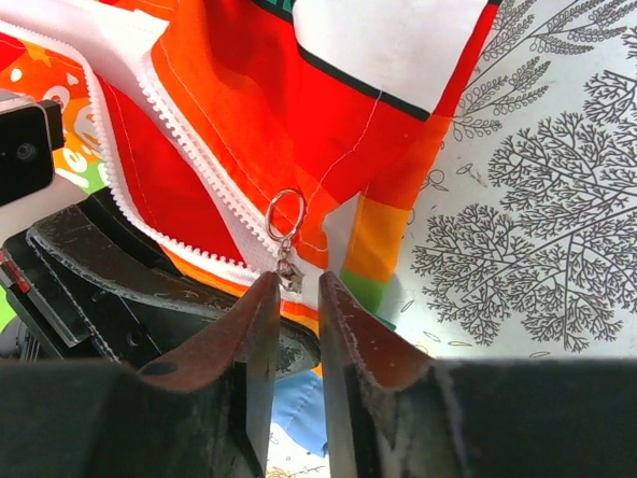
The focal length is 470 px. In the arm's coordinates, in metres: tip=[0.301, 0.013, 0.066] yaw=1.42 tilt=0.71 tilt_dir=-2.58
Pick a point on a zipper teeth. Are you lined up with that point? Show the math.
Zipper teeth: at (237, 276)
Where the gripper would land if lowered vertically: (363, 228)
Error right in the image ≈ -0.032 m
Error up in the image ≈ -0.010 m
Image right, in the arm's axes = (cos(yaw), sin(yaw)) = (cos(1.42), sin(1.42)) = (0.150, 0.989)
Image up, in the arm's axes = (-sin(yaw), cos(yaw)) = (-0.989, 0.150)
Move = error right · image right + error up · image up = -0.032 · (0.150, 0.989) + (-0.010) · (-0.989, 0.150) = (0.005, -0.033) m
Target = tip + move = (0.301, 0.013) + (0.005, -0.033) = (0.306, -0.020) m
Distance to move = √(0.005² + (-0.033)²) = 0.033 m
Lined up (within 0.02 m)? 0.033 ≥ 0.02, so no
